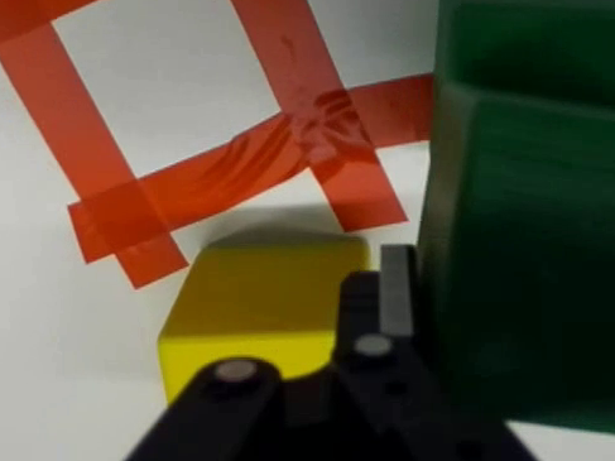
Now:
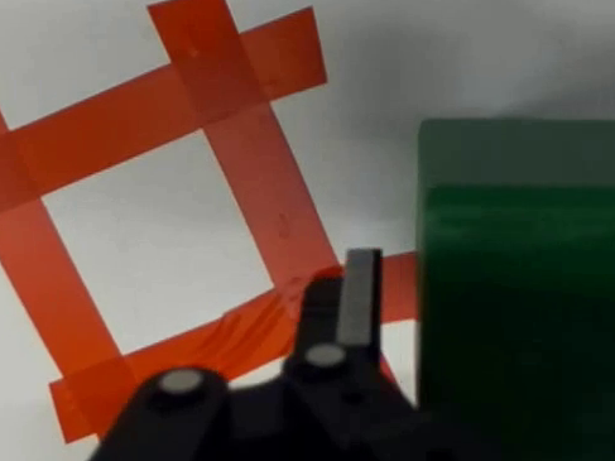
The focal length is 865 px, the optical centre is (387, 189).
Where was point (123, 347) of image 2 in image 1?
[137, 171]
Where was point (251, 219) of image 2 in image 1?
[257, 43]
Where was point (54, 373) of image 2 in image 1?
[72, 196]
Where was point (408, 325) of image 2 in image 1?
[409, 147]
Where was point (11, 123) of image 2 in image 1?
out of view
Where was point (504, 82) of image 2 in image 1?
out of view
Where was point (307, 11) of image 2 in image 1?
out of view
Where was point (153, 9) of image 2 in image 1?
out of view
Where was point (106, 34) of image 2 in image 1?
out of view
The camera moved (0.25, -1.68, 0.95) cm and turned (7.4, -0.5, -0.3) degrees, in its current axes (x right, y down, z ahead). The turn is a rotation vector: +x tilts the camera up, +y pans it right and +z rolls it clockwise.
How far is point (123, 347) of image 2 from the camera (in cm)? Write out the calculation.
Match in image 1: (137, 171)
Lens distortion: small
Without the rotation = (137, 171) rotated by (-7.4, 0.5, 0.3) degrees = (144, 282)
Shift in y = 282 - 347 = -65 px
Pixels from centre = 282 - 189 = 93 px
Depth = (focal length × move down - pixels from centre × move ahead) / shift = (865 × (-1.68) - 93 × 0.95) / (-65) = (-1453.2 - 88.35) / (-65) = -1541.55 / (-65) = 23.7 cm
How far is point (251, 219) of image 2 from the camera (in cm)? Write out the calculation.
Match in image 1: (257, 43)
Lens distortion: small
Without the rotation = (257, 43) rotated by (-7.4, 0.5, 0.3) degrees = (267, 156)
Shift in y = 156 - 219 = -63 px
Pixels from centre = 156 - 189 = -33 px
Depth = (focal length × move down - pixels from centre × move ahead) / shift = (865 × (-1.68) - (-33) × 0.95) / (-63) = (-1453.2 - (-31.35)) / (-63) = -1421.85 / (-63) = 22.6 cm
